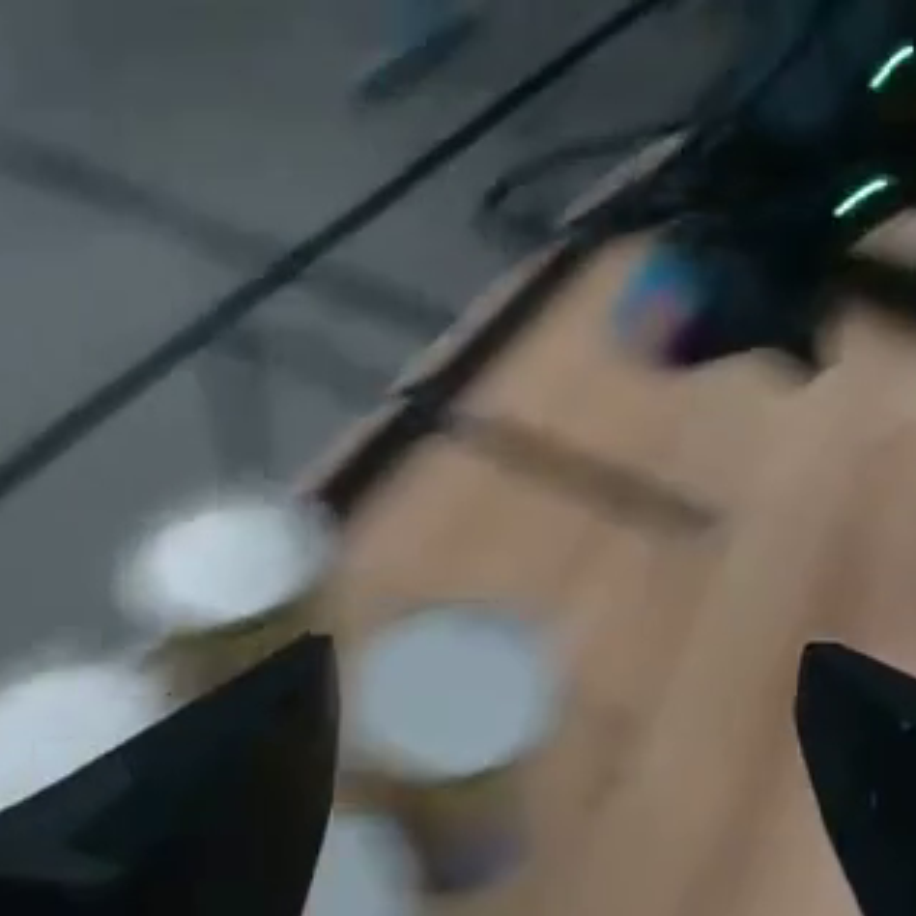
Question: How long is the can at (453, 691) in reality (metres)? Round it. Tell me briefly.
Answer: 0.10 m.

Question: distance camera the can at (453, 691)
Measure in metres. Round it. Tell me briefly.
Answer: That's 0.31 m.

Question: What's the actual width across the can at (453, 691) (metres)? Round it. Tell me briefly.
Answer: 0.06 m, roughly.

